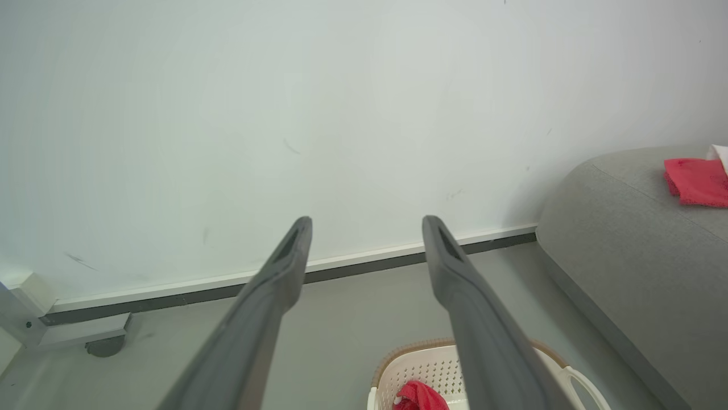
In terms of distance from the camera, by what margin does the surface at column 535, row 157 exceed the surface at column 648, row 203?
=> The surface at column 535, row 157 is 200 mm farther back.
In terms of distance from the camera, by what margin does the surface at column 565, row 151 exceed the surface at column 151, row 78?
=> The surface at column 565, row 151 is 248 mm farther back.
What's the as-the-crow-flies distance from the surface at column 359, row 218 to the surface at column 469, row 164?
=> roughly 266 mm
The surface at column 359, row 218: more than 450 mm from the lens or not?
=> Yep.
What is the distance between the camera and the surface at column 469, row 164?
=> Looks like 597 mm.
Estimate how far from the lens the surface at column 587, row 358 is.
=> 520 mm or so.
